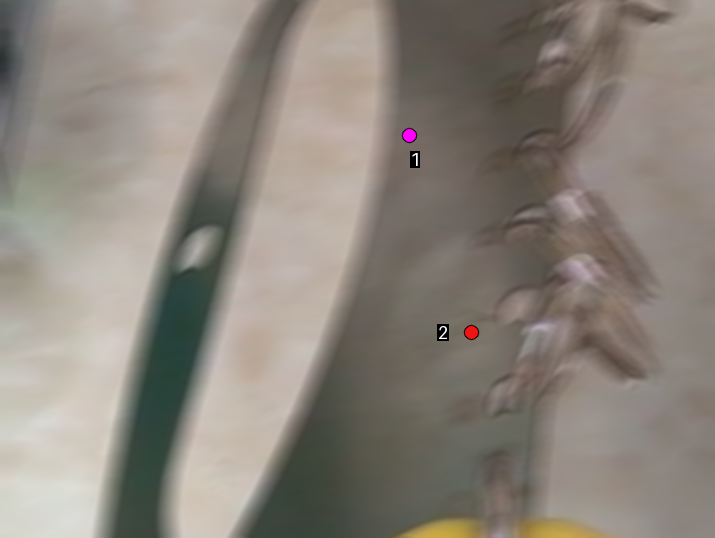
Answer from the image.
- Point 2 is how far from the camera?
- roughly 114 mm
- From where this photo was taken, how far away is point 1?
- roughly 133 mm
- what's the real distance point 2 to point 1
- roughly 31 mm
